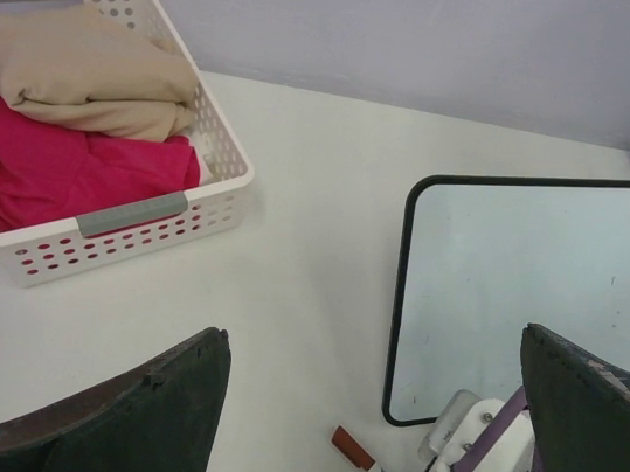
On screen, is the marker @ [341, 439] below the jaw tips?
yes

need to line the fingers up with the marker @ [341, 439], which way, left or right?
left

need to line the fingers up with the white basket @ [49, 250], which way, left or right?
left

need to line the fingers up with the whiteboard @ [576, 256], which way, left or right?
right

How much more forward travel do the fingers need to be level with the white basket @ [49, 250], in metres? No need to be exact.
0.18

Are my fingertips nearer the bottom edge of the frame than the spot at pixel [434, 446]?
no

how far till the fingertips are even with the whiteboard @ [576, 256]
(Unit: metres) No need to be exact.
0.18

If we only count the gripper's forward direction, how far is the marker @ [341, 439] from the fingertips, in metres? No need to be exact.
0.08

